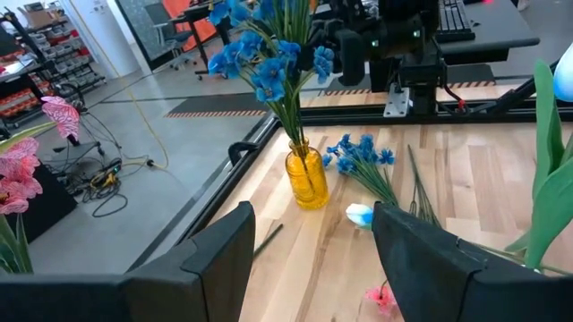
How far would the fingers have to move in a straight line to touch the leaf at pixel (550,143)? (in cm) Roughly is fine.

14 cm.

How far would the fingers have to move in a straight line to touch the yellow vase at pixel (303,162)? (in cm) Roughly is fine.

37 cm.

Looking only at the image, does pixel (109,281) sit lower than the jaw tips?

Yes.

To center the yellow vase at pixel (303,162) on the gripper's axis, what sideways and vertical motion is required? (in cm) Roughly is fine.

Right 1 cm / down 11 cm.

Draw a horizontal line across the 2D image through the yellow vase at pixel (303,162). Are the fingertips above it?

No.

